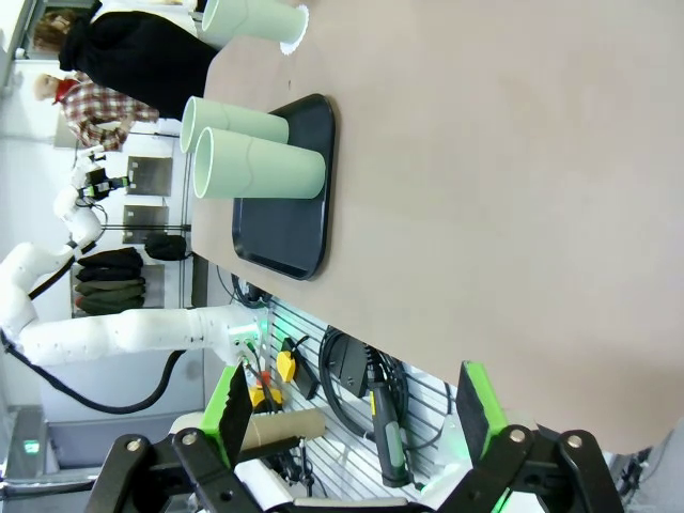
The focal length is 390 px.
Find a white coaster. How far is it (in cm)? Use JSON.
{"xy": [285, 47], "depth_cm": 60.5}
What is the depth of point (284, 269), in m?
0.58
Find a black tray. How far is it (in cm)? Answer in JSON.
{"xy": [279, 234], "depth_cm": 61.6}
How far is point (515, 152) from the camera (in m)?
0.28
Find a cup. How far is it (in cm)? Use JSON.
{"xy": [236, 165], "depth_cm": 42.1}
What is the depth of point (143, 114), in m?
1.96
